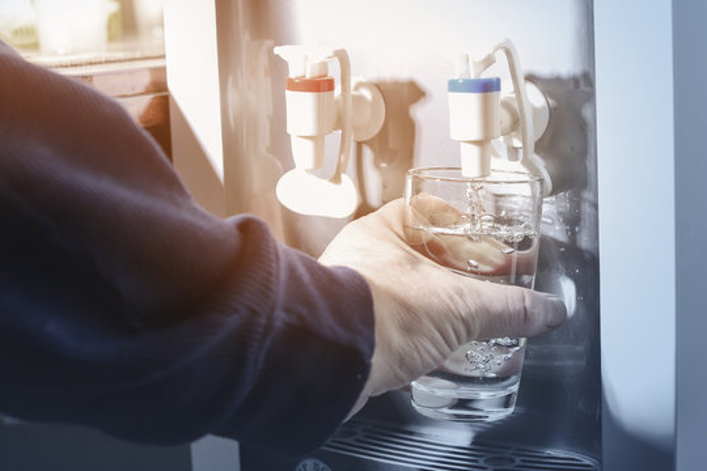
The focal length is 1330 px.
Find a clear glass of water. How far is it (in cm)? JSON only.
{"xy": [483, 254], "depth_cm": 70.6}
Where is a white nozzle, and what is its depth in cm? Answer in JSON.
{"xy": [314, 131], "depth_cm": 73.9}
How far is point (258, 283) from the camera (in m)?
0.60
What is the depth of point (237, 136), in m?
0.81
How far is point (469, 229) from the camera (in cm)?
70.8
